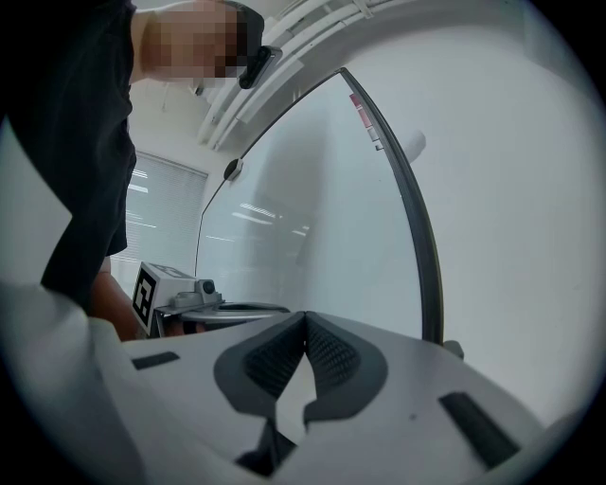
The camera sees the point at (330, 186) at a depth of 0.21 m.
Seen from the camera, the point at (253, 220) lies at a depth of 0.36 m.
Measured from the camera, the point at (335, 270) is 0.18 m away.
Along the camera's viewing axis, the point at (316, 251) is 0.21 m out.
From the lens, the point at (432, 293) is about 0.10 m away.
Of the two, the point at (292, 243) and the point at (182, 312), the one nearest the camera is the point at (182, 312).
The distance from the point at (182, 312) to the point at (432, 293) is 0.25 m.
